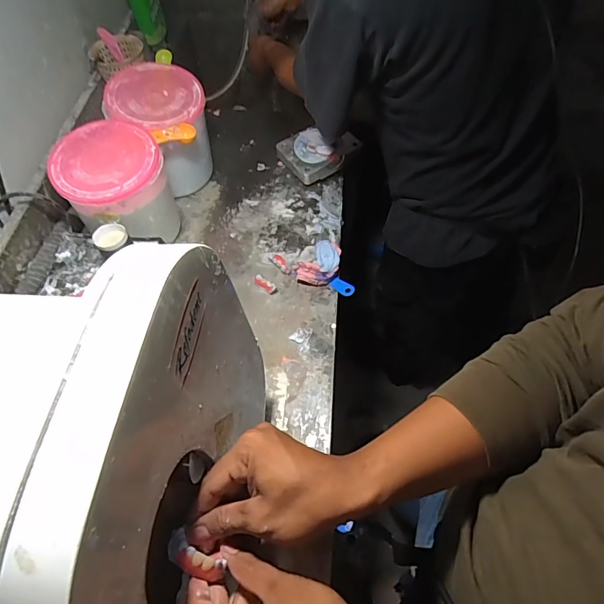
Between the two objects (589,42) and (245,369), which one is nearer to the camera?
(245,369)

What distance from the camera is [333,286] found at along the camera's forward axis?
69.3cm

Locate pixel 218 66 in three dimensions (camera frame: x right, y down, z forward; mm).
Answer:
(-226, -638, 1162)

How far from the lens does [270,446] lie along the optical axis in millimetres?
327

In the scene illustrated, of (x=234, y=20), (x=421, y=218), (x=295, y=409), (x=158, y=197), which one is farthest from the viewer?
(x=234, y=20)

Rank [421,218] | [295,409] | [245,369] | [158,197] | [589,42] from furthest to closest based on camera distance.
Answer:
[589,42]
[421,218]
[158,197]
[295,409]
[245,369]

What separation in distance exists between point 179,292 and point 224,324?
97 mm

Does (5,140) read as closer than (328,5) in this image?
No

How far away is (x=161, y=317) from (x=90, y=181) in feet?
1.450

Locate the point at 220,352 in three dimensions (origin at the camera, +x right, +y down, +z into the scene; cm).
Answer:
(-7.1, 4.4, 37.2)

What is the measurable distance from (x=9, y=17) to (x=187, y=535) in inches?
31.00

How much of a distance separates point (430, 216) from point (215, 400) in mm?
519

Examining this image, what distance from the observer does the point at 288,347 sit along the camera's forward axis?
64.2 cm

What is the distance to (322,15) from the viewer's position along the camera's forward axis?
0.478 meters

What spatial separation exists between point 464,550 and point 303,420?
270 mm

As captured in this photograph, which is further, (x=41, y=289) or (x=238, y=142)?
(x=238, y=142)

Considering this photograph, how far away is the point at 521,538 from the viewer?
320 millimetres

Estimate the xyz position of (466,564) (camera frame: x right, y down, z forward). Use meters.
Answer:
(0.135, 0.215, 0.349)

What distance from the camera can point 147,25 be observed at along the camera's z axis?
0.935m

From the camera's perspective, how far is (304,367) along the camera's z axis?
62.5cm

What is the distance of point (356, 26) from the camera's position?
1.561 ft

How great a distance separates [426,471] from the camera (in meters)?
0.328

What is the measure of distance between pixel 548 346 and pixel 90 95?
880 millimetres
